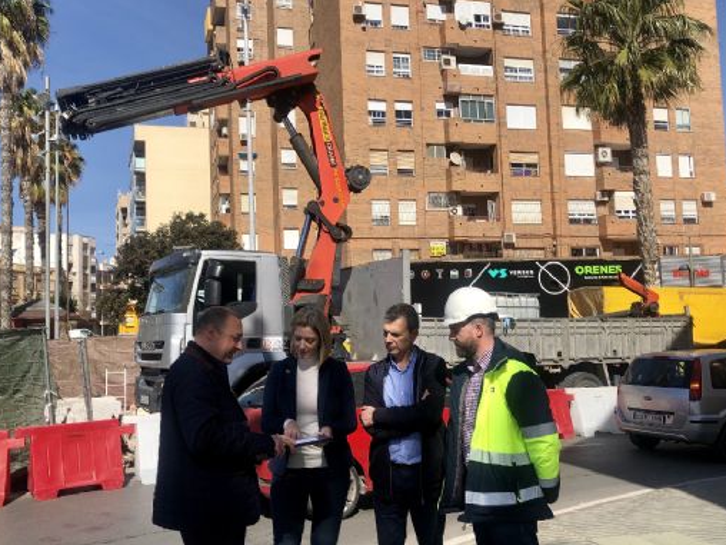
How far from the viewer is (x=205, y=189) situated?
7202 cm

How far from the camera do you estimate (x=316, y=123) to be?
43.1 ft

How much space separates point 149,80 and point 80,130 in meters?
1.27

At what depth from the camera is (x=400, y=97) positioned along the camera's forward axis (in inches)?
1646

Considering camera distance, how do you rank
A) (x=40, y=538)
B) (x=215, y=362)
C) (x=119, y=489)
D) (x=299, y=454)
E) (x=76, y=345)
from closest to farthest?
(x=215, y=362) < (x=299, y=454) < (x=40, y=538) < (x=119, y=489) < (x=76, y=345)

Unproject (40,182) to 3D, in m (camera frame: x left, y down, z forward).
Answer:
(17.24, -4.82, 42.36)

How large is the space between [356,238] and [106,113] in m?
28.7

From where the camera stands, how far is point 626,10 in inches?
891

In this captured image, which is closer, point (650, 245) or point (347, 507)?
point (347, 507)

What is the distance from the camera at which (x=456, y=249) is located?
41937 millimetres

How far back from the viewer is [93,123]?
11.6 metres

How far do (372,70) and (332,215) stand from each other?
100ft

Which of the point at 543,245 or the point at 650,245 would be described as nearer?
the point at 650,245

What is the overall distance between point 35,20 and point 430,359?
31654 mm

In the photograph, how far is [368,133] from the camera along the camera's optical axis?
4115cm

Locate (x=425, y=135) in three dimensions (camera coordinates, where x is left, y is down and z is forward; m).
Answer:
(-3.26, -7.20, 41.89)

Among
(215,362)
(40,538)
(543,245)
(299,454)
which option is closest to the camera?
(215,362)

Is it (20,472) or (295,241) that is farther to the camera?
(295,241)

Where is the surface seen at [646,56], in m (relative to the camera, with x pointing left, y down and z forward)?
(-7.84, -5.96, 22.16)

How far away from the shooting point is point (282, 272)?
1170 cm

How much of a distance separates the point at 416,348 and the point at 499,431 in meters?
1.14

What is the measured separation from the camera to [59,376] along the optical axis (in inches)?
790

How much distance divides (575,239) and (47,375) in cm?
3509
